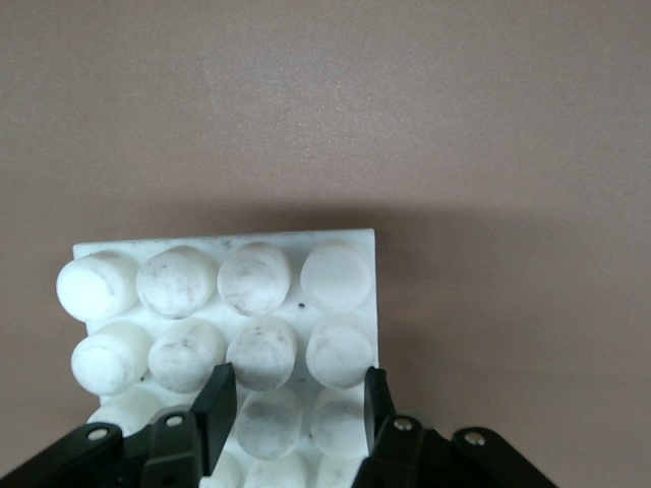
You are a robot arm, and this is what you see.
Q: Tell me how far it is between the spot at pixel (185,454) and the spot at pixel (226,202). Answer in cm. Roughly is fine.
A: about 10 centimeters
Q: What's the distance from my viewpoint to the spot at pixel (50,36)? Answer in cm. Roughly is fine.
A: about 15 centimeters
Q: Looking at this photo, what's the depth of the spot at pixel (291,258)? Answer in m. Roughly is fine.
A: about 0.16 meters
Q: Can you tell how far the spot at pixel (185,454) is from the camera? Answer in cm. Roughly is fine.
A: about 10 centimeters
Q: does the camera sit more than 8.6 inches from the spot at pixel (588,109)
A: no
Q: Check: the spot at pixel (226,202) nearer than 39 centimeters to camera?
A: yes
